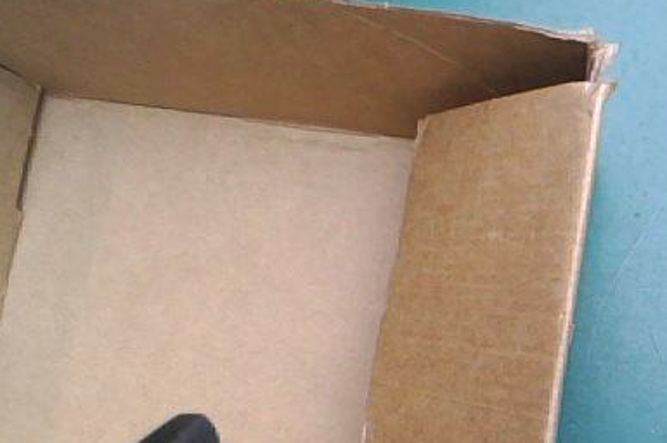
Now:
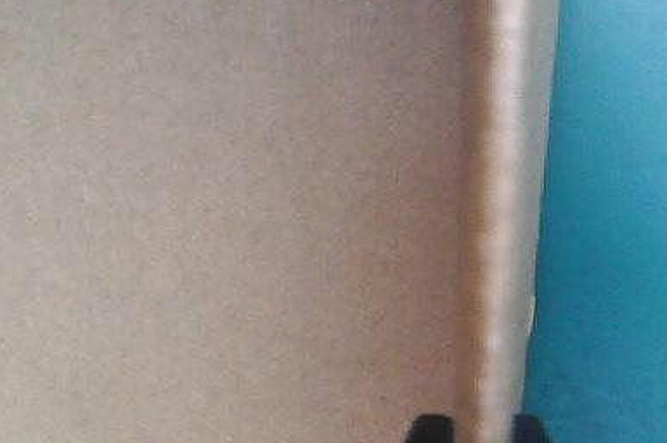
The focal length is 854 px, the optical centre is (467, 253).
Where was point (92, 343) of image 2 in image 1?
[291, 344]
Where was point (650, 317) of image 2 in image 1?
[595, 332]
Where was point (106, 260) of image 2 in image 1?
[308, 296]
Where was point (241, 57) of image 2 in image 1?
[396, 194]
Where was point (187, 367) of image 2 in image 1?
[343, 358]
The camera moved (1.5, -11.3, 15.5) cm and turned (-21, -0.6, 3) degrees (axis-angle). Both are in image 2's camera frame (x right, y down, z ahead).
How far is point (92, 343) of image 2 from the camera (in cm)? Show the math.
Same point in image 1: (291, 344)
Lens distortion: small
With the camera's turn undone = (291, 344) rotated by (21, 0.6, -3) degrees = (292, 35)
Disparity in y = 35 - 343 = -308 px
Pixels from centre = 35 - 253 = -218 px
Depth = (focal length * move down - pixels from centre * move ahead) / disparity = (854 * (-11.3) - (-218) * 15.5) / (-308) = (-9650.2 - (-3379)) / (-308) = -6271.2 / (-308) = 20.4 cm
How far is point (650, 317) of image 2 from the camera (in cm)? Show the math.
Same point in image 1: (595, 332)
Lens distortion: small
With the camera's turn undone = (595, 332) rotated by (21, 0.6, -3) degrees = (605, 5)
Disparity in y = 5 - 317 = -312 px
Pixels from centre = 5 - 253 = -248 px
Depth = (focal length * move down - pixels from centre * move ahead) / disparity = (854 * (-11.3) - (-248) * 15.5) / (-312) = (-9650.2 - (-3844)) / (-312) = -5806.2 / (-312) = 18.6 cm
